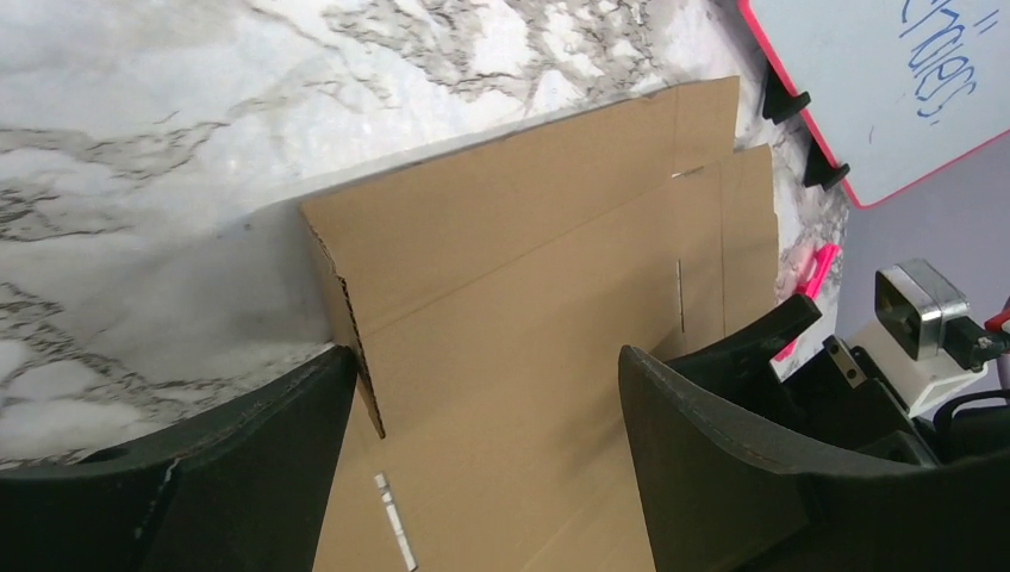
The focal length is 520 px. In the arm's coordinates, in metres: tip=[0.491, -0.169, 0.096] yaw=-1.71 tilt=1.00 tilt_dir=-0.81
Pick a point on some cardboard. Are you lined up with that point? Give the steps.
Cardboard: pixel (513, 256)
Spot straight below the gripper: (360, 320)
Gap right in the image ≈ 0.085 m
Gap up in the image ≈ 0.020 m
Image right, in the arm's axes = (cos(yaw), sin(yaw)) = (cos(-1.71), sin(-1.71)) = (-0.139, -0.990)
Image up, in the arm's axes = (-sin(yaw), cos(yaw)) = (0.990, -0.139)
Move = gap right · image right + gap up · image up = 0.085 · (-0.139, -0.990) + 0.020 · (0.990, -0.139) = (0.008, -0.087) m
Goal = tip + move = (0.491, -0.169) + (0.008, -0.087) = (0.499, -0.256) m
Distance to move = √(0.008² + (-0.087)²) = 0.087 m
Lined up (within 0.02 m)? 0.087 ≥ 0.02, so no
